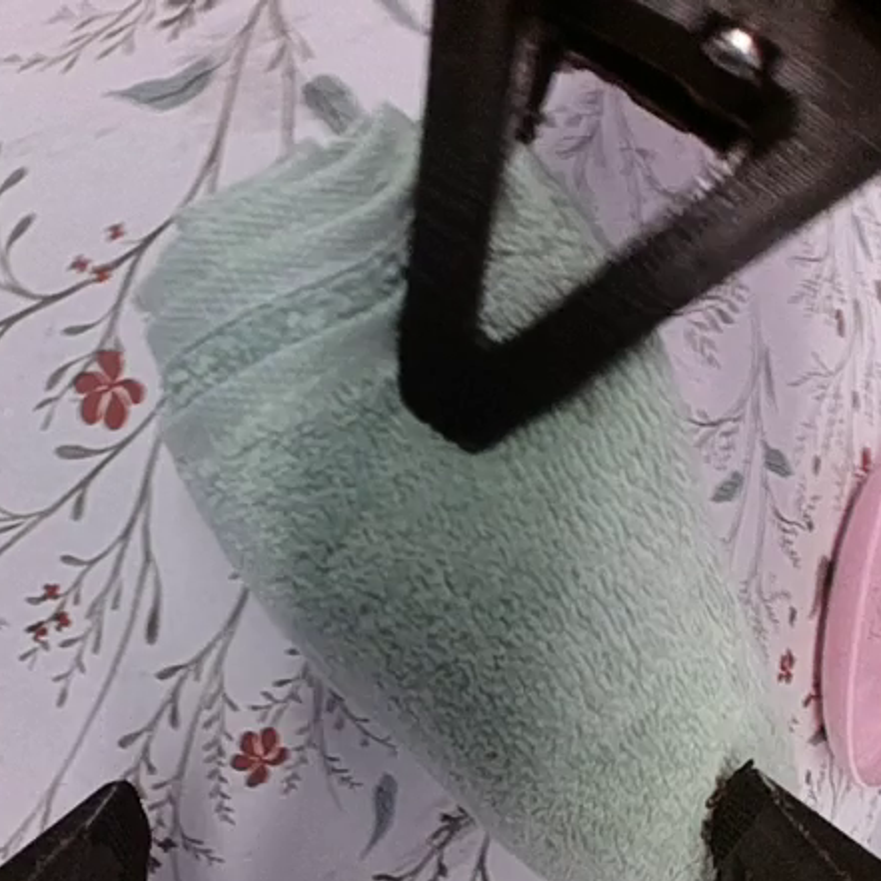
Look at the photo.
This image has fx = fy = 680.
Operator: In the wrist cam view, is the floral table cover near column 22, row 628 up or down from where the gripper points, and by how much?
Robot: 0.009 m up.
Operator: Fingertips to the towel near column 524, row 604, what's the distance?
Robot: Approximately 0.037 m.
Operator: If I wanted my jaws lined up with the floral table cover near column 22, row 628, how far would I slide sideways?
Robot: 0.082 m left.
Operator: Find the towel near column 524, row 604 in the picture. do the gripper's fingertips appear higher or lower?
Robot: Lower.
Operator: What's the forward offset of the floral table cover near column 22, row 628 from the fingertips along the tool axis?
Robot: Approximately 0.033 m.
